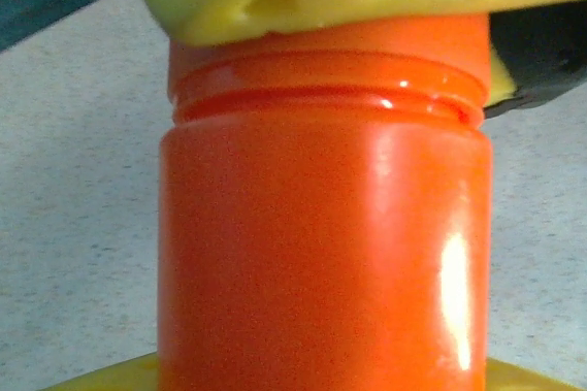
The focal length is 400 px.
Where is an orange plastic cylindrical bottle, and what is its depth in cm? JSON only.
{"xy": [326, 155], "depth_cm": 5.0}
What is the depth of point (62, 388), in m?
0.066
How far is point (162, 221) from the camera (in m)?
0.061
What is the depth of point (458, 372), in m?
0.056
